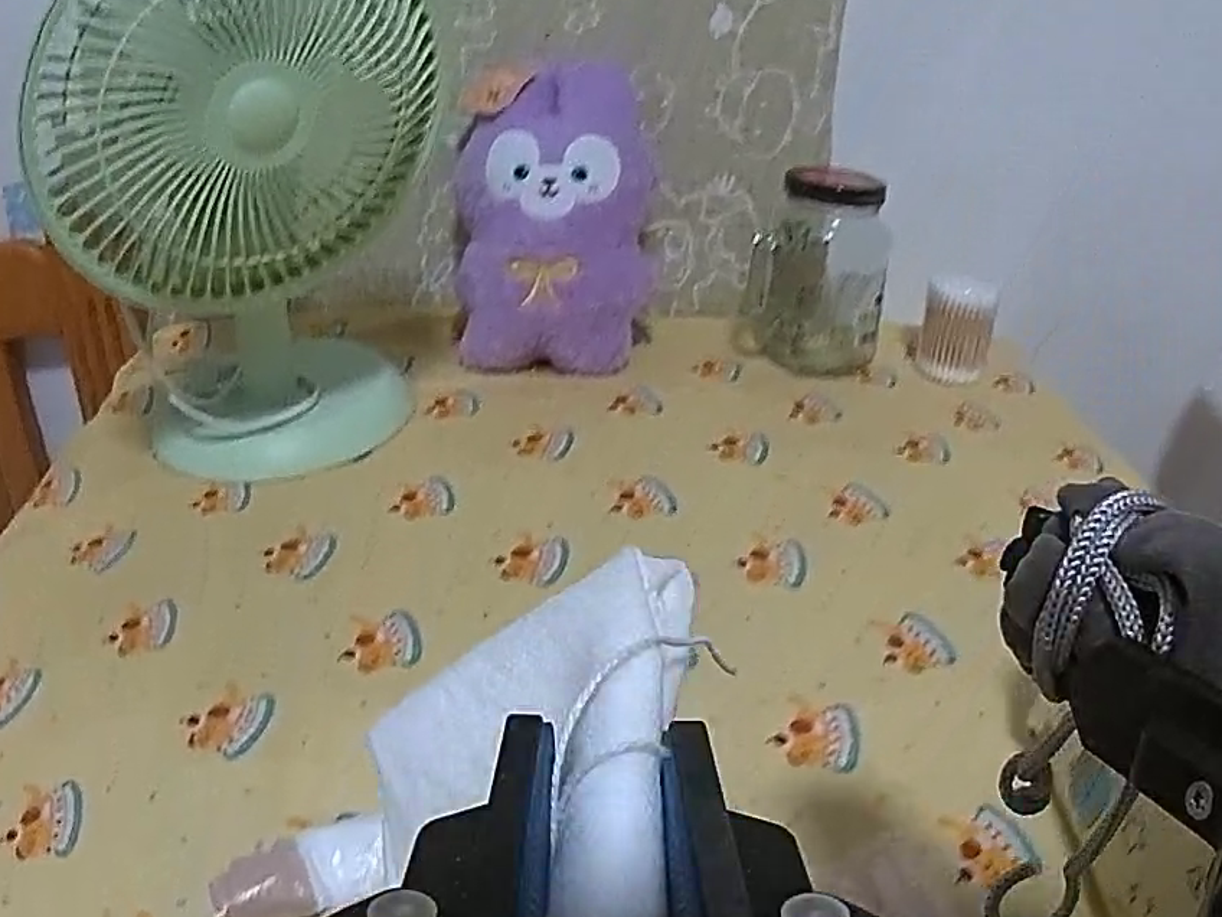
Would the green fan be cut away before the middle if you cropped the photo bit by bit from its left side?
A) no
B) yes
B
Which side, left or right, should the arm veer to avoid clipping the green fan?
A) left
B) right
B
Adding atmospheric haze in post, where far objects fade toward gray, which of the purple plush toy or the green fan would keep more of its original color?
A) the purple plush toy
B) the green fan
B
